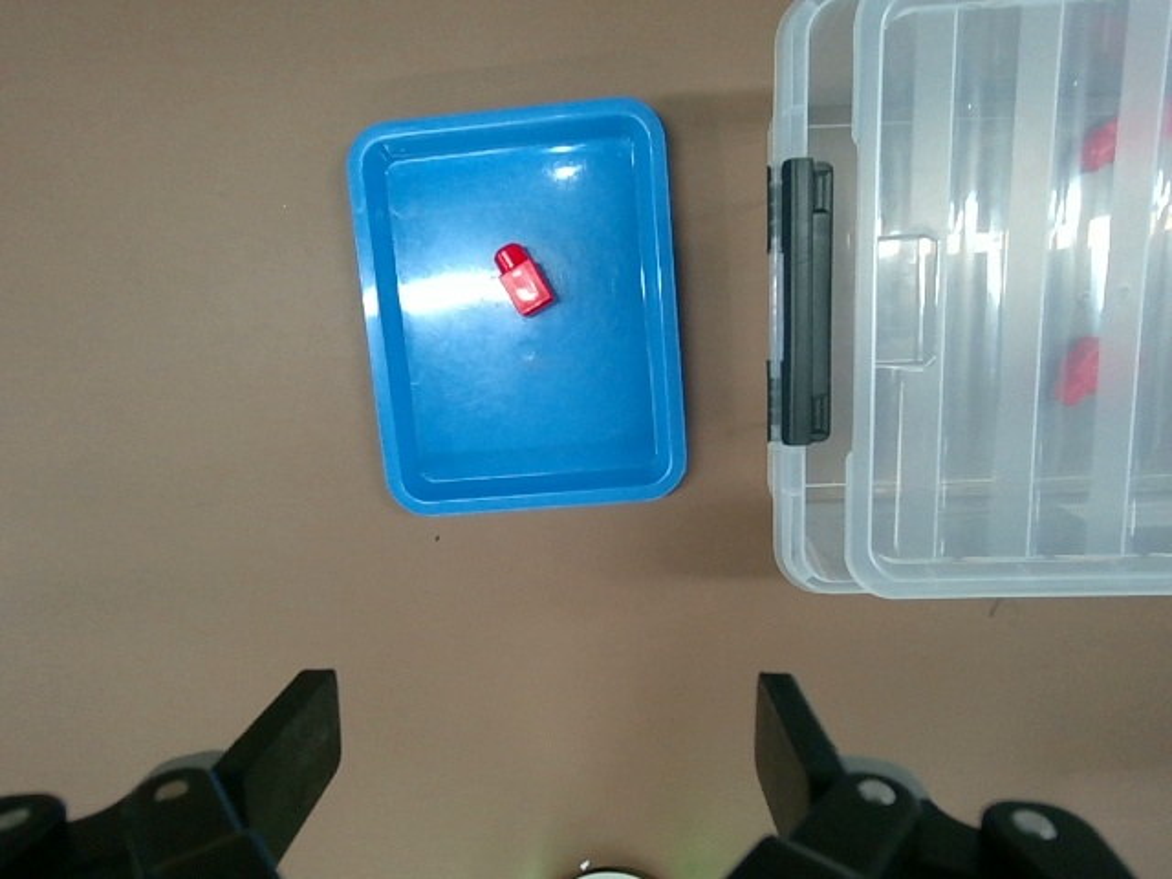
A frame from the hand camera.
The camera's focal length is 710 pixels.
**Tell me how wide the blue tray at (378,367) is. Round it. Tell me briefly.**
Around 11 inches across.

**Compute the depth of the blue tray at (378,367) in camera coordinates. Round it. Tell me briefly.**
24 inches from the camera.

